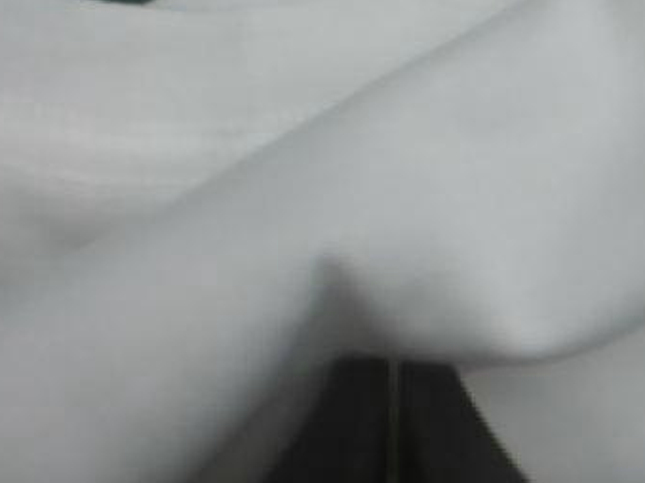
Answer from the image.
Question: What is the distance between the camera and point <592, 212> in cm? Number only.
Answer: 12.5

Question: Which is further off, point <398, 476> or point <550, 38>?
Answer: point <550, 38>

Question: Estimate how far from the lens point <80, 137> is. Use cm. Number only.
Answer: 14.4

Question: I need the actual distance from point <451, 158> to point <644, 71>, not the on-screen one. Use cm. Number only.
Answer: 3.1

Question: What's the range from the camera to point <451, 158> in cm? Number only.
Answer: 12.5

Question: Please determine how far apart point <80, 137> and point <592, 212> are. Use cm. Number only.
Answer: 7.6

